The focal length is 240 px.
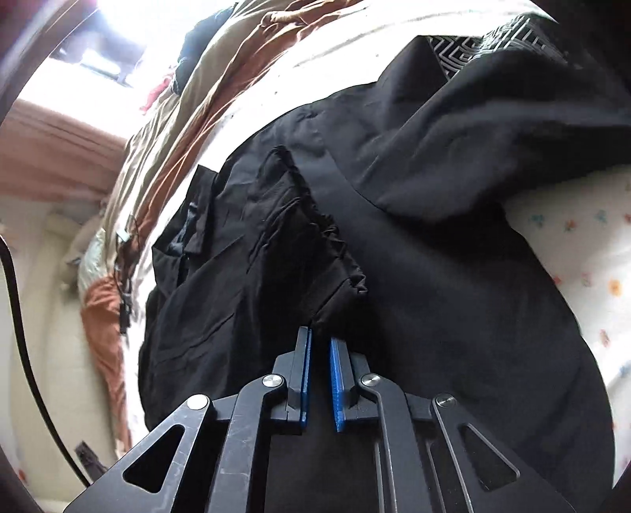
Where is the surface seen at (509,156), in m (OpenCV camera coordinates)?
(0.075, -0.045, 0.065)

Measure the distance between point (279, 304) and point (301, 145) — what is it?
0.126 metres

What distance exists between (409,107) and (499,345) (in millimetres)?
141

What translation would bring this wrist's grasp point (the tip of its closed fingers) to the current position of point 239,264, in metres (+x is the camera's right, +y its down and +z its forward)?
(-0.065, -0.041, 0.059)

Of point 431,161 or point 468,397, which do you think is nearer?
point 468,397

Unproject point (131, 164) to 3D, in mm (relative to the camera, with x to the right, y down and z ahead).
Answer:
(-835, -475, 765)

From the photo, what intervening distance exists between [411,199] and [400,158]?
25 millimetres

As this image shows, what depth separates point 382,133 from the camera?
0.125 m

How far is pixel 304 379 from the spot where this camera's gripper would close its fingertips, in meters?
0.049

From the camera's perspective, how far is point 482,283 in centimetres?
7.5

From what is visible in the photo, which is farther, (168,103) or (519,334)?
(168,103)

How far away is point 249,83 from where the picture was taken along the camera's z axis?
358 millimetres

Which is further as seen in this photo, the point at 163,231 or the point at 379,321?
the point at 163,231

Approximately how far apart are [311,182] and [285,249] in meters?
0.057

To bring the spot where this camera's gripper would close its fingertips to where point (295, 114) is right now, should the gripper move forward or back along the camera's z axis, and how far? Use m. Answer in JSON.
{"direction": "forward", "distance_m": 0.065}

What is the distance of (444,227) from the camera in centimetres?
8.6

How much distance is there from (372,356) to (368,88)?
0.639ft

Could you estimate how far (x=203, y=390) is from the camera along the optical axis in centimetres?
16.5

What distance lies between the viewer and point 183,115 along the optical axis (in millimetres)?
474

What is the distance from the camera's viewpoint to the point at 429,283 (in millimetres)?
86

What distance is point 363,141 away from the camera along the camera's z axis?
0.428ft

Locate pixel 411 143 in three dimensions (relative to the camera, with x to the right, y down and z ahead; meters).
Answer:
(0.044, -0.061, 0.099)

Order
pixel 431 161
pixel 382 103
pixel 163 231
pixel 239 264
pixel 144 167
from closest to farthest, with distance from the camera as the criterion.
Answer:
pixel 431 161 < pixel 382 103 < pixel 239 264 < pixel 163 231 < pixel 144 167

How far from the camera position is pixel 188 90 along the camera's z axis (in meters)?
0.456

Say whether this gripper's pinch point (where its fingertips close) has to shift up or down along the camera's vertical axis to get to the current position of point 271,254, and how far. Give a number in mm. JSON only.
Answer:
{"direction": "up", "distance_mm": 45}

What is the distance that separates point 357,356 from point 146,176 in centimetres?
74.9

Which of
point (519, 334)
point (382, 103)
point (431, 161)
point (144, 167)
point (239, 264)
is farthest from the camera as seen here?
point (144, 167)
